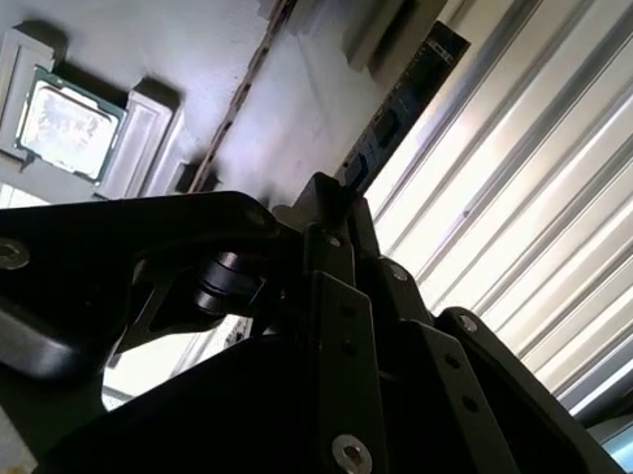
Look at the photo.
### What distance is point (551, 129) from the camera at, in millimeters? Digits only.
220

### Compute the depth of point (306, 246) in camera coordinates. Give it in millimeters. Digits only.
114

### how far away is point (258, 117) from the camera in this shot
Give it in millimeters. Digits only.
211

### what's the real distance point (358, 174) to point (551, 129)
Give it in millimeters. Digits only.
122

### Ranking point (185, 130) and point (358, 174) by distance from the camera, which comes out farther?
point (185, 130)

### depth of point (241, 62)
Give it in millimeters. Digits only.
200

